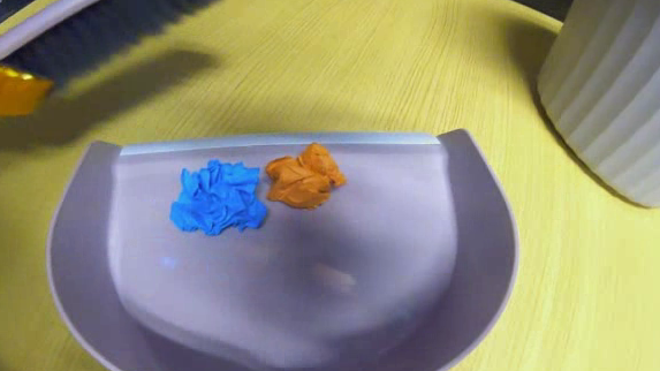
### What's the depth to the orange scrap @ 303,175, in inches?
6.3 in from the camera.

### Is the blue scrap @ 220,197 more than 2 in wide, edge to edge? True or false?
false

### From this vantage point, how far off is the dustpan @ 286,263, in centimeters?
Close to 15.5 cm.

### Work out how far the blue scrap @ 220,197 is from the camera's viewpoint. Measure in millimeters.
The camera is 164 mm from the blue scrap @ 220,197.

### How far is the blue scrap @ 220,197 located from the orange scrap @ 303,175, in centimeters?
About 3.9 cm, straight-line.

